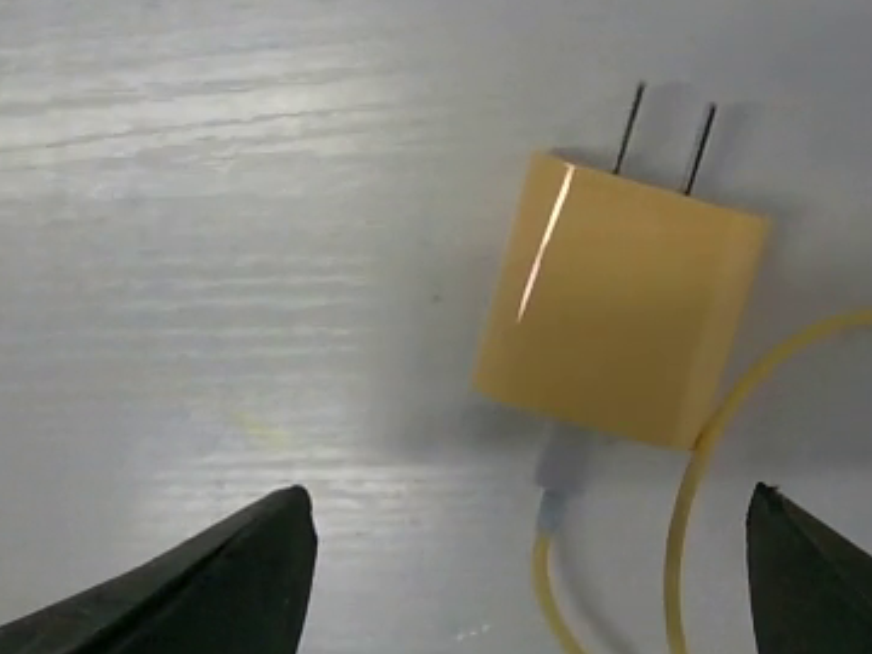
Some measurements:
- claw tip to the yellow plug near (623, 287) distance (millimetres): 41
